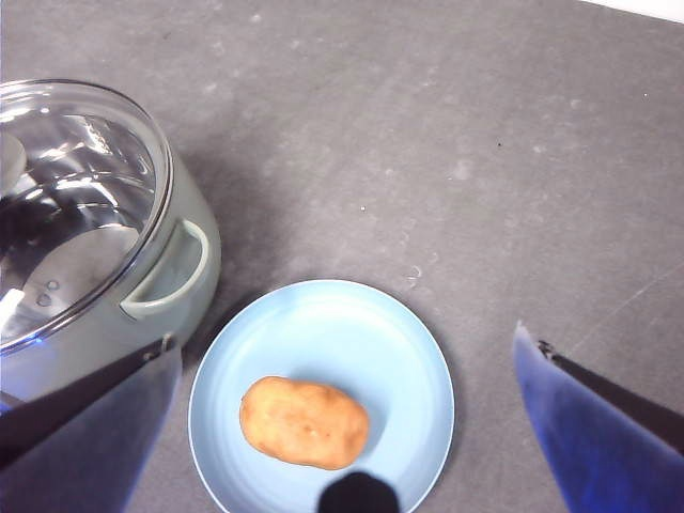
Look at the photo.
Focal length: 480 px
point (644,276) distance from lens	42.9 centimeters.
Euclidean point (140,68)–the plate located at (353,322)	43.8 centimeters.
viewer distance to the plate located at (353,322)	41.3 centimeters.
